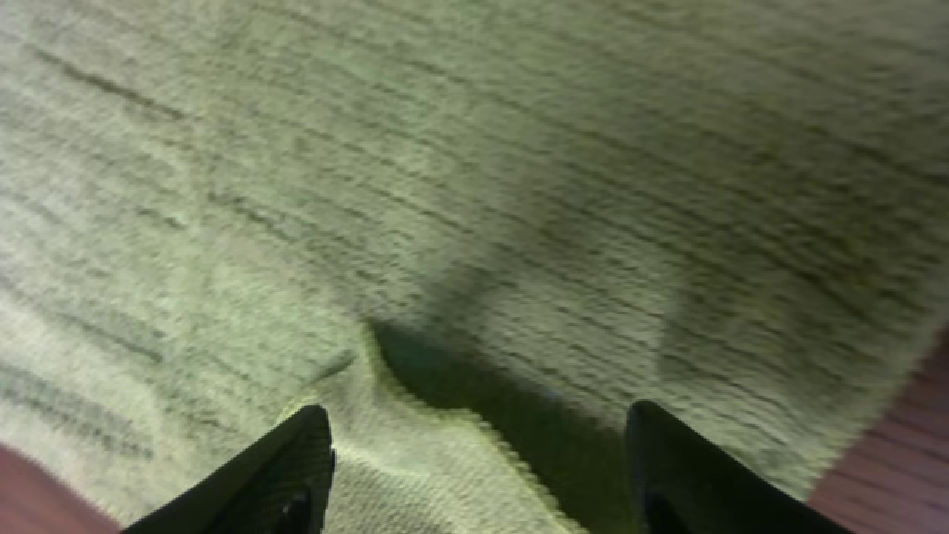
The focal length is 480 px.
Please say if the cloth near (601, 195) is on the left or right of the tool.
right
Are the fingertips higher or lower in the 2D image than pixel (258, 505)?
higher
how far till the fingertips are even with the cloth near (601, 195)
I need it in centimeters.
2.7cm
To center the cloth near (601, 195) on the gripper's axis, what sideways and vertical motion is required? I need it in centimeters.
right 2.8cm and up 4.2cm
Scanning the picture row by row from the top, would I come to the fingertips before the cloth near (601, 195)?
no
